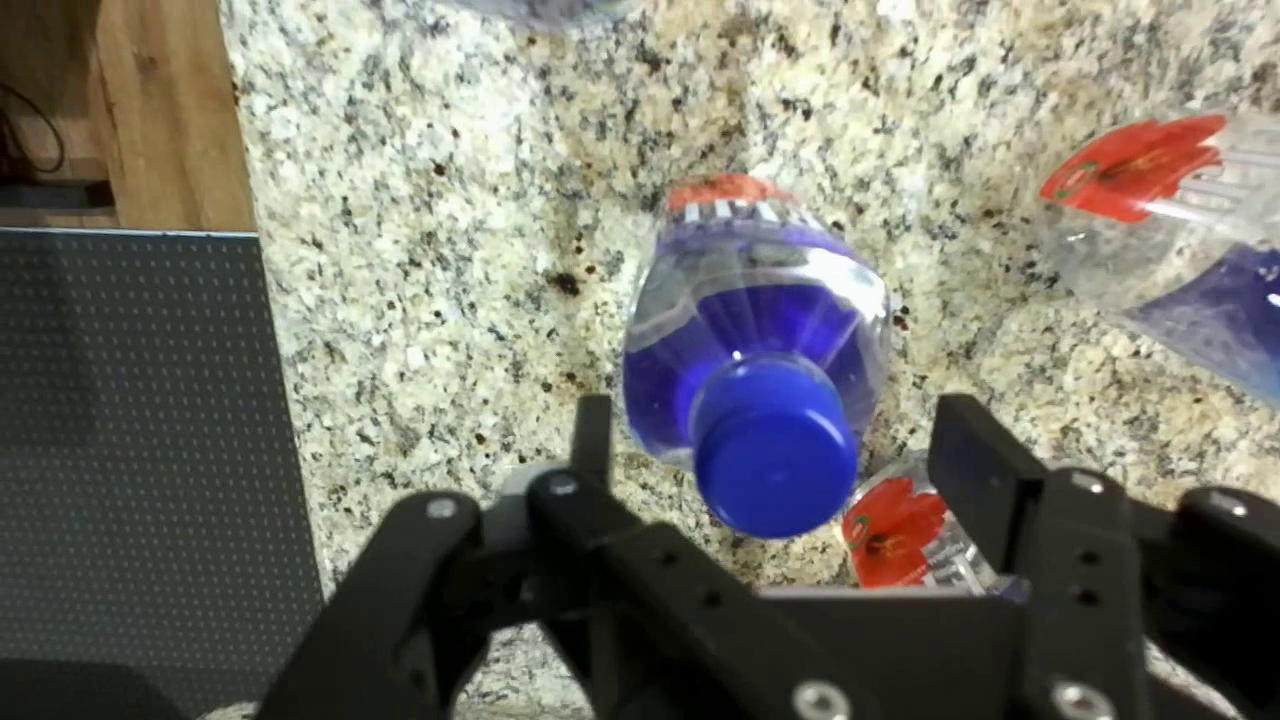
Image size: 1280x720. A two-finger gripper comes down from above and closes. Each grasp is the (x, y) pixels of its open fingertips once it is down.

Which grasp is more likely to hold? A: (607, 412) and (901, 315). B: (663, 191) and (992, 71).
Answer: A

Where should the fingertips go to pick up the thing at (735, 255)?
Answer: [[614, 379], [908, 372]]

